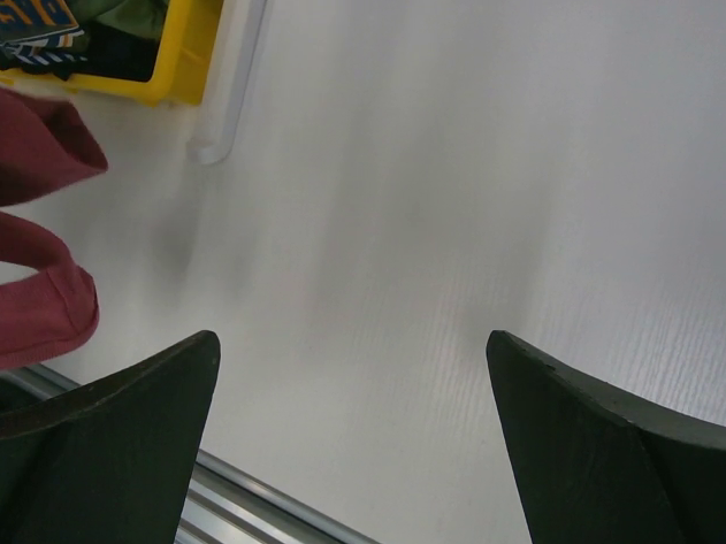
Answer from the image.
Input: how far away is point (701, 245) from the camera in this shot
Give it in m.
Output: 0.269 m.
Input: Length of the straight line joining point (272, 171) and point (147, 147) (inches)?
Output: 6.3 in.
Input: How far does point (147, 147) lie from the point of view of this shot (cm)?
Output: 46.3 cm.
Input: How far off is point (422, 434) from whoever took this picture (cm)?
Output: 33.1 cm.
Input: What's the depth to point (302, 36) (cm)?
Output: 39.5 cm.
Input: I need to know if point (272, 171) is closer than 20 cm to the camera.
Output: No.
